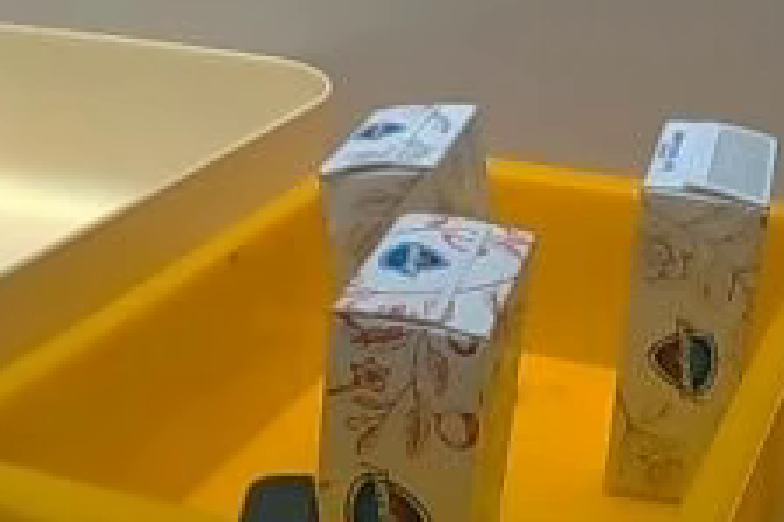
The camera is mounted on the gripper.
width of the small white carton at pixel x=708, y=190 (cm):
3.3
